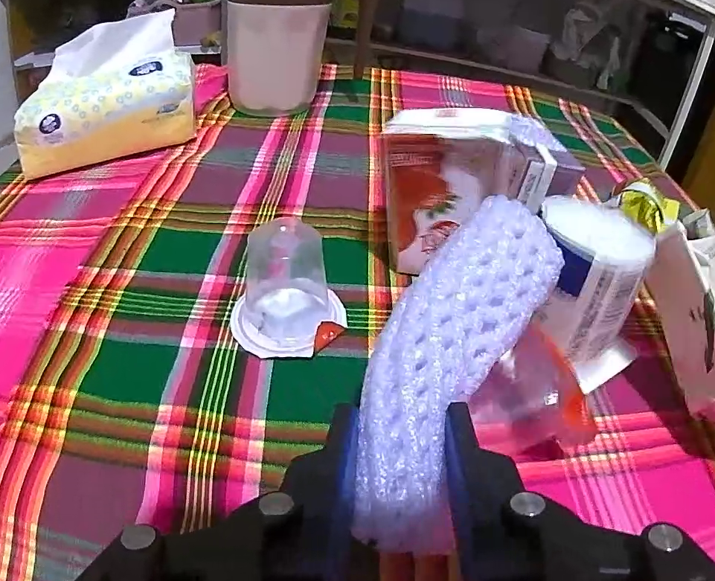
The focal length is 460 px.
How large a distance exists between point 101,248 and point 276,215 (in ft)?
0.323

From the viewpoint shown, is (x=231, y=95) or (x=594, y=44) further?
(x=594, y=44)

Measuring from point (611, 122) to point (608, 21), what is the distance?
85.8 centimetres

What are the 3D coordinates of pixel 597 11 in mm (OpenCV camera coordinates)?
(558, -682, 840)

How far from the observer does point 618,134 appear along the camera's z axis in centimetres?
42.6

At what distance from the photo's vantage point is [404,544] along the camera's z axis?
9.6 centimetres

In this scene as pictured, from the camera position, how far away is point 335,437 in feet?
0.329

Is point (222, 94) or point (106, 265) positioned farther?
point (222, 94)

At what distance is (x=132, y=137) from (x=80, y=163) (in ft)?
0.139

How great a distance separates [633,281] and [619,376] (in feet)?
0.175

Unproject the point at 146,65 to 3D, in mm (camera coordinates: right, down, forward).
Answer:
(-151, -157, 269)

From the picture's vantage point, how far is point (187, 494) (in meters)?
0.130

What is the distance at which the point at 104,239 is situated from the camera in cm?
22.0

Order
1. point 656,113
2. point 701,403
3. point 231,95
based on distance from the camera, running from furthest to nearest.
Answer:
point 656,113 → point 231,95 → point 701,403

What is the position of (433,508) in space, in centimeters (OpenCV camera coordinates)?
(1.7, 5.1, 9.6)

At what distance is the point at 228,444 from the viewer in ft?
0.478

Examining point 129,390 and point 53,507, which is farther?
point 129,390

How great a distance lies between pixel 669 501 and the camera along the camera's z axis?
0.432ft

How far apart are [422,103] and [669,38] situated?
1142 millimetres

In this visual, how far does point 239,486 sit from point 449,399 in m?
0.074

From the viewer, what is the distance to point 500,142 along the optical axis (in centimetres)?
18.0

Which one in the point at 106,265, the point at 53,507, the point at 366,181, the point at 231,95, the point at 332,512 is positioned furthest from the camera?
the point at 231,95

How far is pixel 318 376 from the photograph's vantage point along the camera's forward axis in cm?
17.1
